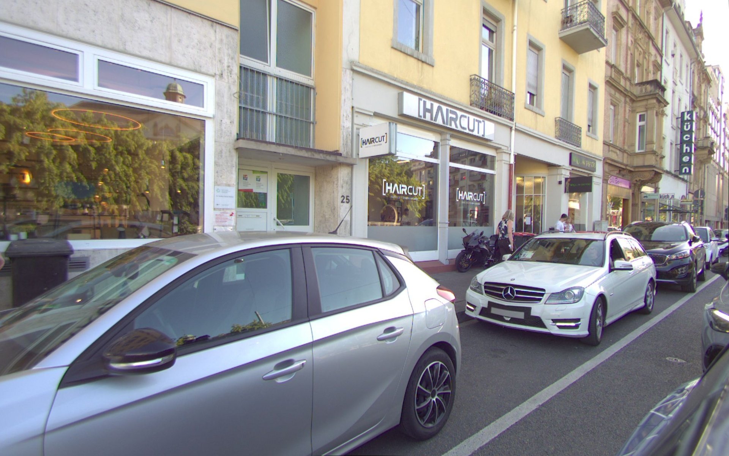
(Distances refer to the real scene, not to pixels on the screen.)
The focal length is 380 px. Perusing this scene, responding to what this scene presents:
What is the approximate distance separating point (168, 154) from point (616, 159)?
20.0 meters

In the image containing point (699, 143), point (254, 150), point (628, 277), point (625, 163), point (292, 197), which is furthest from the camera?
point (699, 143)

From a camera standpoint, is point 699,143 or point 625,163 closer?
point 625,163

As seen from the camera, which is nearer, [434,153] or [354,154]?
[354,154]

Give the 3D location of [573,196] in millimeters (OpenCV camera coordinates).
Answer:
(10713, -1296, 18919)

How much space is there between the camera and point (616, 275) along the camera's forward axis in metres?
5.32

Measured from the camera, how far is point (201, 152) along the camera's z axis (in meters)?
6.23

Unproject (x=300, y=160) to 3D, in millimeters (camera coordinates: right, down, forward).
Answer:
(-1210, -1243, 7783)

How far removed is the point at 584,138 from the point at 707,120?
35.1 meters

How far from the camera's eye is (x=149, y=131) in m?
9.68

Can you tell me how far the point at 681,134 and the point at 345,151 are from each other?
34034 millimetres

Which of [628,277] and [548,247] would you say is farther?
[548,247]

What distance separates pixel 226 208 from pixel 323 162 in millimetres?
2488

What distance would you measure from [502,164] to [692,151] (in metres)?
26.9

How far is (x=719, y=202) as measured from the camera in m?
46.0

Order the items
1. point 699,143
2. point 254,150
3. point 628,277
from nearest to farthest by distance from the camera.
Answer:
1. point 628,277
2. point 254,150
3. point 699,143

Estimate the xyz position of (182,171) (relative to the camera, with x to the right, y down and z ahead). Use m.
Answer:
(-3.52, -1.00, 7.49)

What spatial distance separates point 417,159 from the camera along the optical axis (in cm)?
961

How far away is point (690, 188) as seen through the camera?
33.1 metres

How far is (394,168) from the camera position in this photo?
52.9 feet

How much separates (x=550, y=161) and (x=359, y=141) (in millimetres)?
10803

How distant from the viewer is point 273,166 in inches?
301

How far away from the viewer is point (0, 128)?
449 inches
